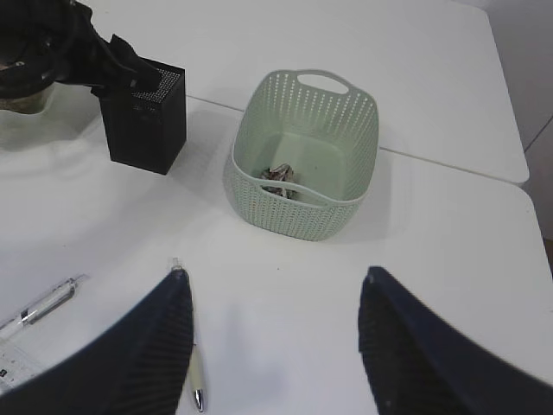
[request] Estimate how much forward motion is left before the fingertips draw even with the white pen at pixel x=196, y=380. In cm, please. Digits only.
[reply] 16.6
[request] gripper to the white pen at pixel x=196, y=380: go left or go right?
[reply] left
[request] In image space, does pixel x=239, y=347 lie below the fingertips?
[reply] yes
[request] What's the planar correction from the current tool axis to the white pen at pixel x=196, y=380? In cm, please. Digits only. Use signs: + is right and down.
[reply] [-6.3, 22.5]
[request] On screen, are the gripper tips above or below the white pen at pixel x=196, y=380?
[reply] above
